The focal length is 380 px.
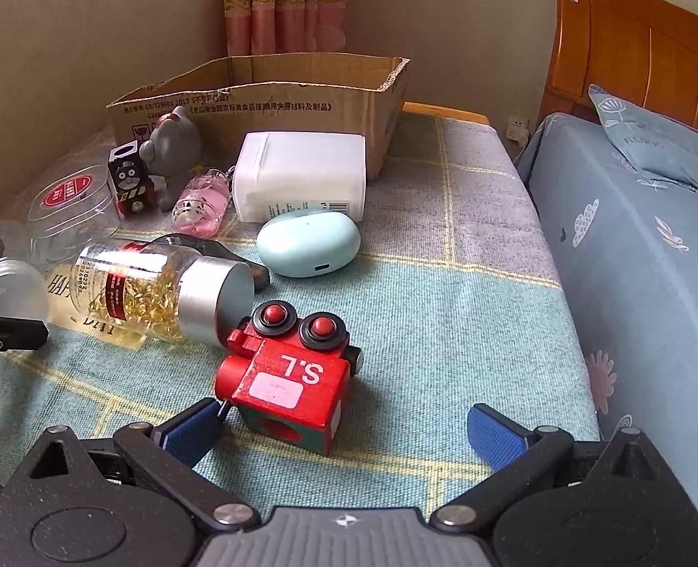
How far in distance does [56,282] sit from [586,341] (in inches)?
31.76

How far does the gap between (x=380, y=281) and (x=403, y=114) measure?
0.323 metres

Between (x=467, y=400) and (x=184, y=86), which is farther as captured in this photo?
(x=184, y=86)

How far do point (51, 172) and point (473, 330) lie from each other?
488 mm

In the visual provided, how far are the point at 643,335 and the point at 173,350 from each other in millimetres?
623

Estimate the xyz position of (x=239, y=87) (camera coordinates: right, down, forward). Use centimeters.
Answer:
(-8.1, -14.9, 24.9)

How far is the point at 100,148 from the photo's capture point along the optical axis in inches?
14.66

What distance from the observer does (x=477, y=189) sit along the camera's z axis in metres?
0.300

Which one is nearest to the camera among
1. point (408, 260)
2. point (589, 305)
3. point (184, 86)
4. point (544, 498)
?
point (544, 498)

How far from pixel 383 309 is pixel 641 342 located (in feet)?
1.711

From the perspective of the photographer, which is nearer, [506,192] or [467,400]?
[467,400]

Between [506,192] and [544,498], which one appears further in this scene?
[506,192]

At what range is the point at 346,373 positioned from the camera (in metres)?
0.132

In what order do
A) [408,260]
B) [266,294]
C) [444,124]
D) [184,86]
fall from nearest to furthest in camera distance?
[266,294]
[408,260]
[184,86]
[444,124]

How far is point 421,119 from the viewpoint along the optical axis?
1.422 ft

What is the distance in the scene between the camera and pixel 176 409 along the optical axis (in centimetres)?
14.5

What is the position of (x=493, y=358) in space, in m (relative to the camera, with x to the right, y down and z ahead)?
(0.070, 0.035, 0.172)

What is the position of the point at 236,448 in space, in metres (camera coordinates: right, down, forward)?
(-0.045, 0.064, 0.134)

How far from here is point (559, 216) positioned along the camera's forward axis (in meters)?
0.885

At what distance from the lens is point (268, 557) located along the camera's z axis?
43mm

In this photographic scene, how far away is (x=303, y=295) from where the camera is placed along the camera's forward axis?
0.654ft

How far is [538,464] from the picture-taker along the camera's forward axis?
6.8 centimetres

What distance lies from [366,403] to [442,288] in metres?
0.085
